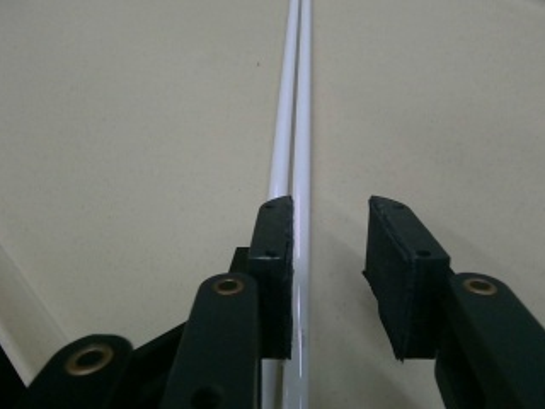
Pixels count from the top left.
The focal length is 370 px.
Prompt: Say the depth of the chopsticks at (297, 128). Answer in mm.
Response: roughly 156 mm

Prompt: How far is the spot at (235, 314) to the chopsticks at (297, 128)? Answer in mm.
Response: roughly 107 mm

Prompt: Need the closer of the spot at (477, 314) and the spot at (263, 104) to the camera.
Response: the spot at (477, 314)

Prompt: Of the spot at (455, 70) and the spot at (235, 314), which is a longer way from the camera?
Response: the spot at (455, 70)

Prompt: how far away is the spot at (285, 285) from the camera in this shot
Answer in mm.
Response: roughly 75 mm

